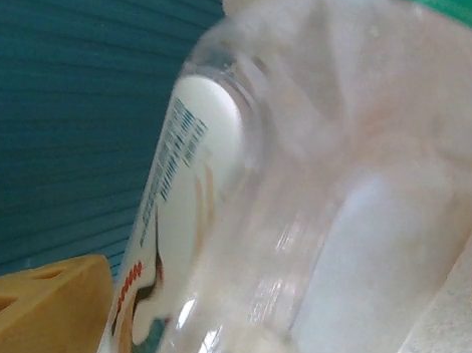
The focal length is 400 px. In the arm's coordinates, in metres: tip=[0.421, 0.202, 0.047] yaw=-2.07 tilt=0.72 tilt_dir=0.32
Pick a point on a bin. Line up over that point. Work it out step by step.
Bin: pixel (62, 75)
Spot straight below the gripper: (350, 244)
Error right in the image ≈ -0.037 m
Error up in the image ≈ 0.046 m
Image right, in the arm's axes = (cos(yaw), sin(yaw)) = (cos(-2.07), sin(-2.07)) = (-0.479, -0.878)
Image up, in the arm's axes = (-sin(yaw), cos(yaw)) = (0.878, -0.479)
Move = error right * image right + error up * image up = -0.037 * (-0.479, -0.878) + 0.046 * (0.878, -0.479) = (0.058, 0.010) m
Target = tip + move = (0.421, 0.202) + (0.058, 0.010) = (0.479, 0.212) m
Length of the move = sqrt(0.058^2 + 0.010^2) = 0.059 m
Lined up before moving (within 0.02 m)? 0.059 >= 0.02, so no
